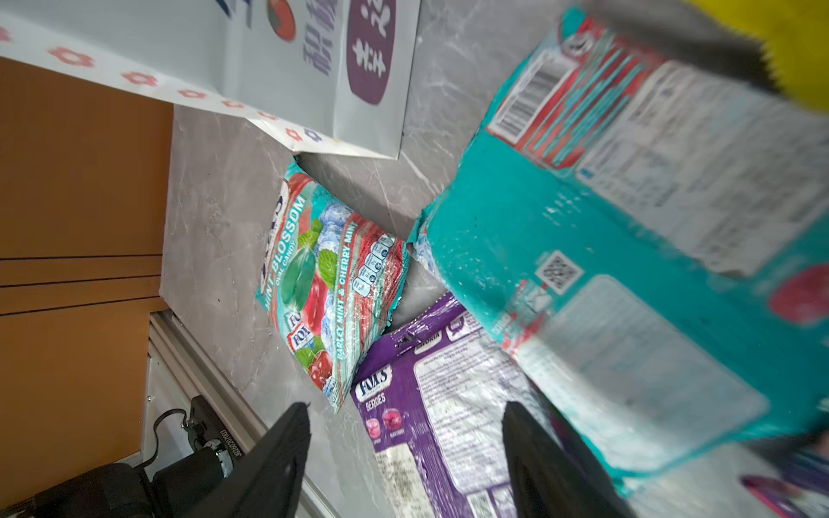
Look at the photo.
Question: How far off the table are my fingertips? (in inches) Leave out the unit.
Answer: 3

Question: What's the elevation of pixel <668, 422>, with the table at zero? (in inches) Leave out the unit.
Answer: 1

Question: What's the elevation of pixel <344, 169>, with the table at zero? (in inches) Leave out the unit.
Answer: 0

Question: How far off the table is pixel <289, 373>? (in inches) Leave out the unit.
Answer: 0

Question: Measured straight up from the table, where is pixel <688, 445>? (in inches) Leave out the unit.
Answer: 1

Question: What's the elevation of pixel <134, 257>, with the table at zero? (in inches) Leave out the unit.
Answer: 1

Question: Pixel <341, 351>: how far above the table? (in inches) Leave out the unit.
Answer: 1

